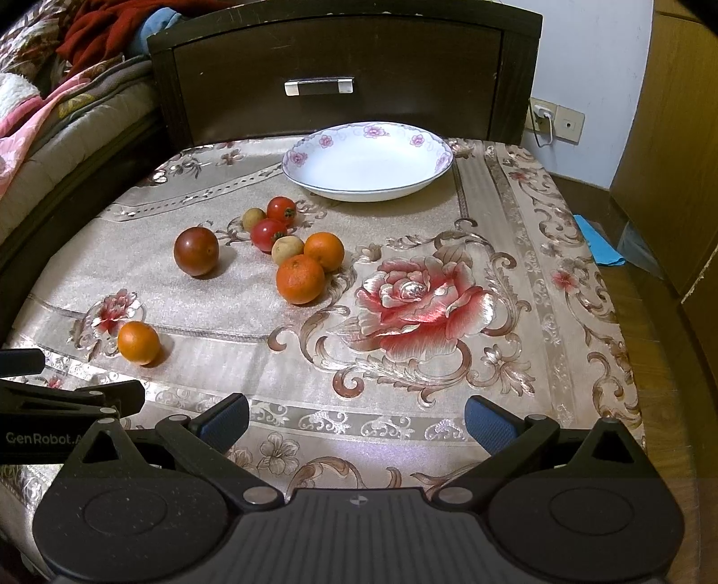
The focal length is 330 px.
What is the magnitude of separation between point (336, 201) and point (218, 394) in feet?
0.713

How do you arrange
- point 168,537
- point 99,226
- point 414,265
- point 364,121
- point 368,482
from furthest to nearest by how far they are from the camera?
point 364,121 → point 99,226 → point 414,265 → point 368,482 → point 168,537

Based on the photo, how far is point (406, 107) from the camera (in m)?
0.368

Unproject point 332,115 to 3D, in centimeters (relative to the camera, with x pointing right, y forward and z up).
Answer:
(-3.9, 39.1, 27.1)

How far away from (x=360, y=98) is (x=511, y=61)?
0.203 m

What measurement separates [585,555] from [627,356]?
22.3 centimetres

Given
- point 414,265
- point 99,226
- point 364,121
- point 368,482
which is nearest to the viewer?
point 368,482

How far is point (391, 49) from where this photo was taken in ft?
1.013

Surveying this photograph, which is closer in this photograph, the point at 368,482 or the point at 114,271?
the point at 368,482

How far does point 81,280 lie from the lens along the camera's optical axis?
265 millimetres

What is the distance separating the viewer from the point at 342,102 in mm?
374

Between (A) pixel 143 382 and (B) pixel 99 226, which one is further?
(B) pixel 99 226

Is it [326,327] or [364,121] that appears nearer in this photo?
[326,327]

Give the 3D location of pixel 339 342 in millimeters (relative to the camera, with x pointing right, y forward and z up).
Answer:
(-14, 217, -17)

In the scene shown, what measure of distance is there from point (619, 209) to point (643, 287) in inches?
9.27

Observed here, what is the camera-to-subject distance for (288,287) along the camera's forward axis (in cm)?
22.7

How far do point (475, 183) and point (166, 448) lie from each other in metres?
0.362

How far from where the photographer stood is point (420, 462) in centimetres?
16.4

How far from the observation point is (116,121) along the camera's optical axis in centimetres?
32.1

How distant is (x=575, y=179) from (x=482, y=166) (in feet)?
2.005

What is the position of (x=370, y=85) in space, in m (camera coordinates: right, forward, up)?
(0.012, 0.351, 0.295)

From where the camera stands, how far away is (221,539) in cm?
4.1

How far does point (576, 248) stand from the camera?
0.853 feet
